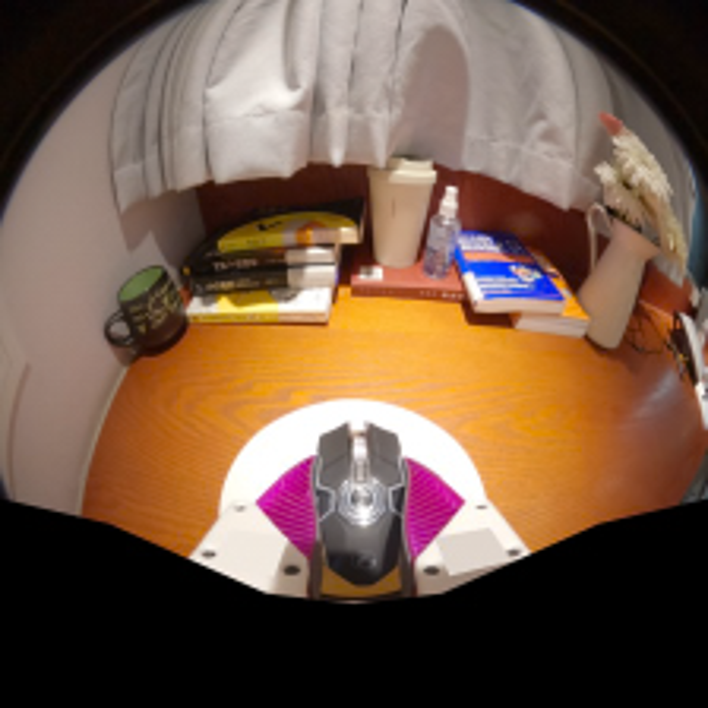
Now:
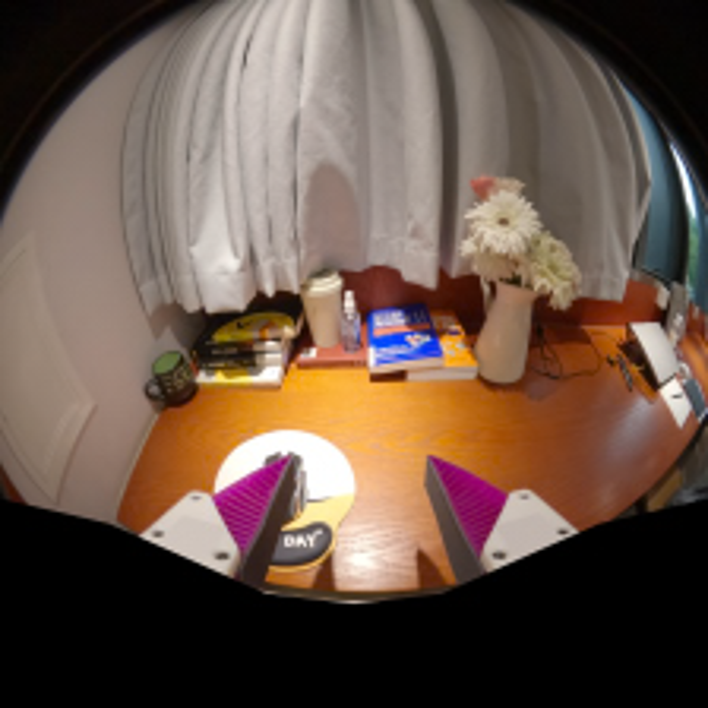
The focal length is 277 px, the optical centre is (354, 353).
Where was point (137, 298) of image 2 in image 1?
[110, 189]
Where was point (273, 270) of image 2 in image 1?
[347, 126]
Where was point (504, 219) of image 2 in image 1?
[645, 162]
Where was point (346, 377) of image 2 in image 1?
[429, 314]
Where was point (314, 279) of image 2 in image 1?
[401, 159]
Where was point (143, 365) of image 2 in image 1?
[107, 292]
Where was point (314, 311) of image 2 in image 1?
[393, 207]
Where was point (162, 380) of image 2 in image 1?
[131, 313]
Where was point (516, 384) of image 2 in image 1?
[616, 351]
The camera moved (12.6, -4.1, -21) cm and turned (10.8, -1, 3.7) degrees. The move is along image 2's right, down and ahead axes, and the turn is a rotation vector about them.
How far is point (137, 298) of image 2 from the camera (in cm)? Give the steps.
Same point in image 1: (110, 189)
Lens distortion: too large to triangulate
Estimated depth: about 44.3 cm
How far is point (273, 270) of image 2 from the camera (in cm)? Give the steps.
Same point in image 1: (347, 126)
Lens distortion: too large to triangulate
Estimated depth: about 45.7 cm
